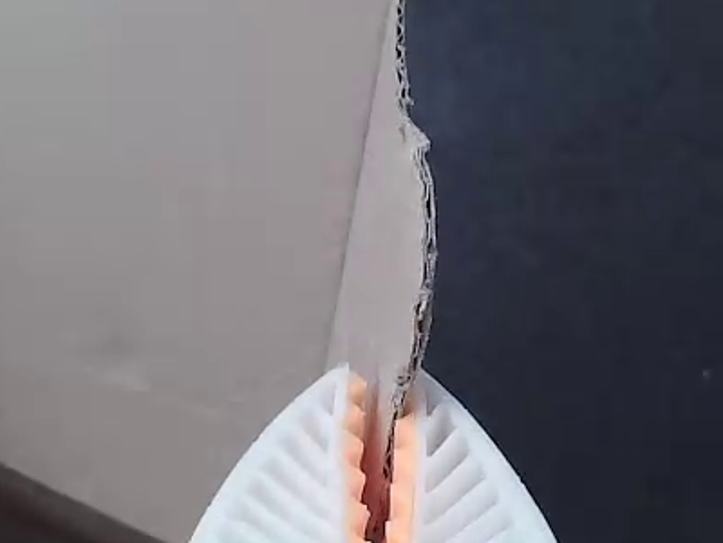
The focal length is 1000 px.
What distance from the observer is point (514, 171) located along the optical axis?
356mm

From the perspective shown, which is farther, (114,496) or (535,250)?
(535,250)

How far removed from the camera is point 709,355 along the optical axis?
0.30m

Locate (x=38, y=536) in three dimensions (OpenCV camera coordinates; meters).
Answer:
(-0.106, 0.088, 0.303)

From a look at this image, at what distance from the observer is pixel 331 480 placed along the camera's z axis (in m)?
0.13

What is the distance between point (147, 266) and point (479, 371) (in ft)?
0.48

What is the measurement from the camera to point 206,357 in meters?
0.20

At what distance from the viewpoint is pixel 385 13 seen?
17.5 centimetres

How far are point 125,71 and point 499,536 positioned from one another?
124mm

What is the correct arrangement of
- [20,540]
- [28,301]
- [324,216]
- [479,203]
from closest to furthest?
[324,216] → [28,301] → [20,540] → [479,203]

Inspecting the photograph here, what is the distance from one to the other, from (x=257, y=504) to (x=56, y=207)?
0.10 meters

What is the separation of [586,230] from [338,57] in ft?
0.59

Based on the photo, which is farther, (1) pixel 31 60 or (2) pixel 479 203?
(2) pixel 479 203

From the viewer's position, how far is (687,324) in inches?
12.17

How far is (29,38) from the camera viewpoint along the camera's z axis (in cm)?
20.0

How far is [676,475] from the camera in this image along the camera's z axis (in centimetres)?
28.2

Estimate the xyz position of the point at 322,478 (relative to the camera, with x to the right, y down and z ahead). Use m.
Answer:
(-0.005, 0.027, 0.128)

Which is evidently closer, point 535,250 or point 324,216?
point 324,216

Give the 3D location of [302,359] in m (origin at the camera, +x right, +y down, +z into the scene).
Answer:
(-0.011, 0.017, 0.188)

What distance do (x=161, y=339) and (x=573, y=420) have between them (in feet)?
0.49

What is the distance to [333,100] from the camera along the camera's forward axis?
0.18 metres

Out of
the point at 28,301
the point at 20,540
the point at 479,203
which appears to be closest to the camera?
the point at 28,301
